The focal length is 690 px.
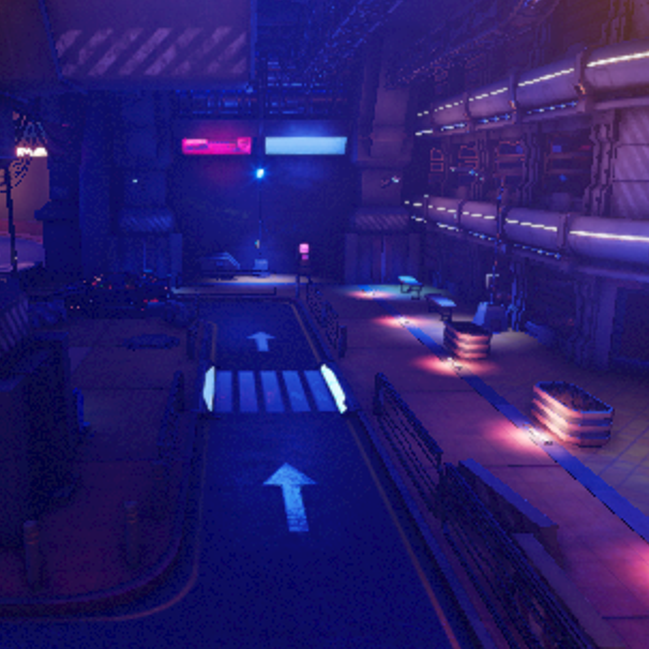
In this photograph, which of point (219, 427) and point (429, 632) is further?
point (219, 427)

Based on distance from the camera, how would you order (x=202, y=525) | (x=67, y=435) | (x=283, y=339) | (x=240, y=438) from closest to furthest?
(x=202, y=525)
(x=67, y=435)
(x=240, y=438)
(x=283, y=339)

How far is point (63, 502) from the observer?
12.2 m

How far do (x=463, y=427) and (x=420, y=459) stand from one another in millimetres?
2413

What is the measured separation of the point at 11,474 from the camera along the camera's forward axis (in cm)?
1050

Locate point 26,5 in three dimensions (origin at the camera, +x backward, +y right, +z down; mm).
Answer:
(-8888, -4049, -4300)

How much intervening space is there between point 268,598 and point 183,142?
3195cm

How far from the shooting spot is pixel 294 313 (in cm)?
3081

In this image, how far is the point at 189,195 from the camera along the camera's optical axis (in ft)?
129

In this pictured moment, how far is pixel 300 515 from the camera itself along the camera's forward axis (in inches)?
502

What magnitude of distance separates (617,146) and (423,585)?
15324 millimetres

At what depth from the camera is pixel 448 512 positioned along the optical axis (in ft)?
41.8

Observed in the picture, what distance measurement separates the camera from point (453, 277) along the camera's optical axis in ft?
119

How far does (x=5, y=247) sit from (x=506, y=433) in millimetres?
50710

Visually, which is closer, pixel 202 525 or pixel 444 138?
pixel 202 525

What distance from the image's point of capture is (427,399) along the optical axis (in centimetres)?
1903

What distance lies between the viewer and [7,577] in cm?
992

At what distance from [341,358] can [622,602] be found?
43.8 ft

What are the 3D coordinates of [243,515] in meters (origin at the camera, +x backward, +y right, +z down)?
(-12.63, -1.58, 3.57)

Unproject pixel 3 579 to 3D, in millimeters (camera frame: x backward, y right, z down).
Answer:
(-9863, -4923, 3900)

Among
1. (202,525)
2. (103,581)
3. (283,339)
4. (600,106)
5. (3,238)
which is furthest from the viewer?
(3,238)

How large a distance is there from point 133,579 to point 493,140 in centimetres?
2564
